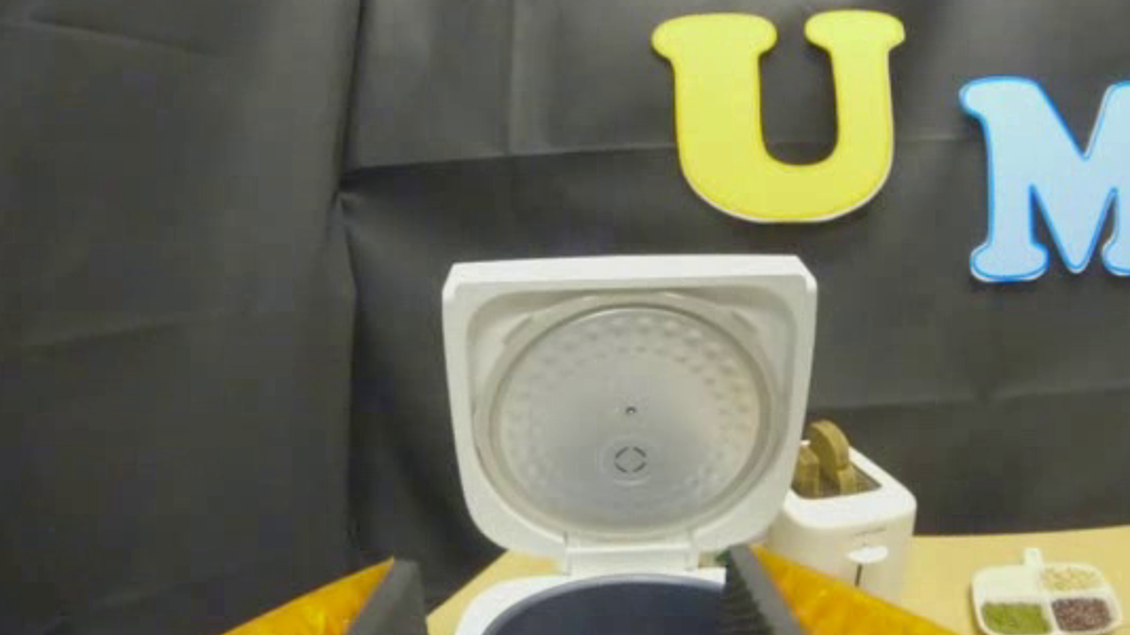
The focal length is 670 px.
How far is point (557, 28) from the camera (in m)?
1.04
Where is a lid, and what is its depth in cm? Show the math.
Pixel: (623, 352)
Edges: (454, 419), (803, 405)
Size in pixels = √((803 − 454)² + (419 − 405)²) = 349 px
Real size ≈ 25.4 cm
Distance from the camera = focal length × real size / size in pixels = 670 × 25.4 / 349 = 48.8 cm
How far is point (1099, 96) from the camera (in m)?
0.74
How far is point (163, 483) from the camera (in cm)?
73.8
